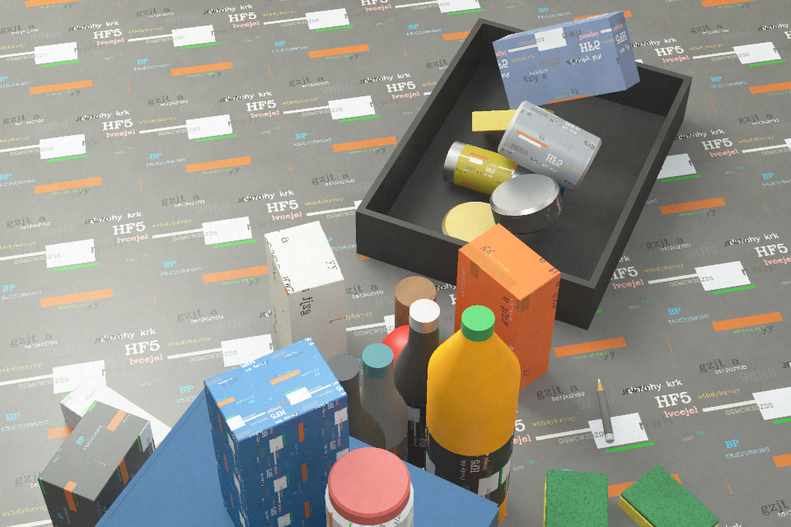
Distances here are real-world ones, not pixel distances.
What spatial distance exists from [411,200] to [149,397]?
0.43 metres

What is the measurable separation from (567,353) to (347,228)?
327mm

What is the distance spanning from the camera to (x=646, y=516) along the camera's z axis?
148.3cm

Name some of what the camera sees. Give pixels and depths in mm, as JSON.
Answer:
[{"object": "box", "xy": [306, 289], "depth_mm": 1516}]

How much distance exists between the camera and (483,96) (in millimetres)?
1949

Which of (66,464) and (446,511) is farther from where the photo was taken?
(66,464)

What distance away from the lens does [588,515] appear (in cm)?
147.2

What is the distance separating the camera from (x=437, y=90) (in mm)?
1849

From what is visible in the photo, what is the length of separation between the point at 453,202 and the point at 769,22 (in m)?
0.59

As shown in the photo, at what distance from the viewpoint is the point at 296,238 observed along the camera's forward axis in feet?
5.13

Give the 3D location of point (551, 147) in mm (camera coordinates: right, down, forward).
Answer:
(189, -140, 1726)

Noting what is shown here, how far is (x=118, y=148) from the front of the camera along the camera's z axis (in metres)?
1.88

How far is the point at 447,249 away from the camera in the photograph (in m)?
1.68

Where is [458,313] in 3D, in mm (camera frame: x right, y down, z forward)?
(71, 56, 1609)

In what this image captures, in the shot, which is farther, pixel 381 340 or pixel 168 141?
pixel 168 141

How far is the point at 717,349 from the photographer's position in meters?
1.66

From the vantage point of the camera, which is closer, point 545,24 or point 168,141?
point 168,141

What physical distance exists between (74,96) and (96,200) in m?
0.21
